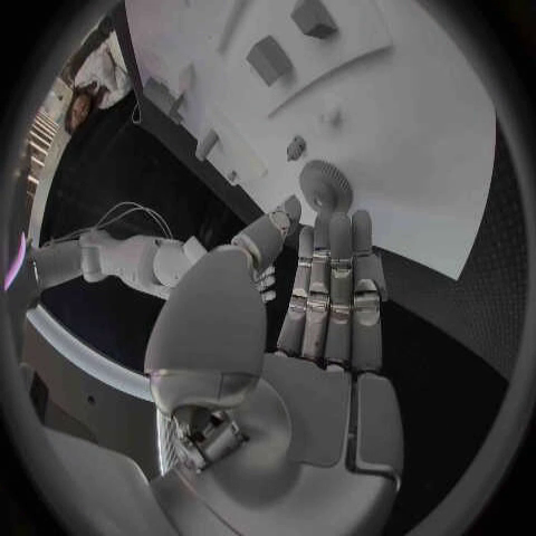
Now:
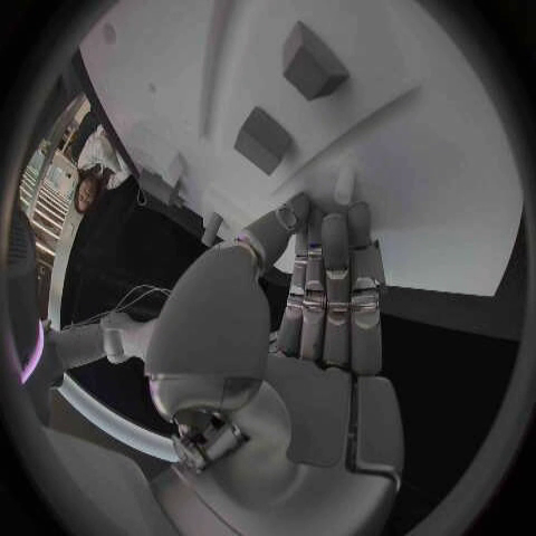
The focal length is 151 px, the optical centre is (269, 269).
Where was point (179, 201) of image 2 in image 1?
[177, 118]
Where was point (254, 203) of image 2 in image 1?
[251, 124]
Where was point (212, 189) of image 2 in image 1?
[215, 105]
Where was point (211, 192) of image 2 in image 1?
[213, 108]
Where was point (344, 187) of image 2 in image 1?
[329, 115]
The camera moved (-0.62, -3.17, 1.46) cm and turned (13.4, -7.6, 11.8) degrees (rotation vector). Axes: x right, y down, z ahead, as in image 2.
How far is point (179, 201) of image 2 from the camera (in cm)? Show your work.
Same point in image 1: (177, 118)
Lens distortion: too large to triangulate
Depth ~ 22.9 cm
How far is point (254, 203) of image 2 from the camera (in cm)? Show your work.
Same point in image 1: (251, 124)
Lens distortion: too large to triangulate
Depth ~ 14.3 cm
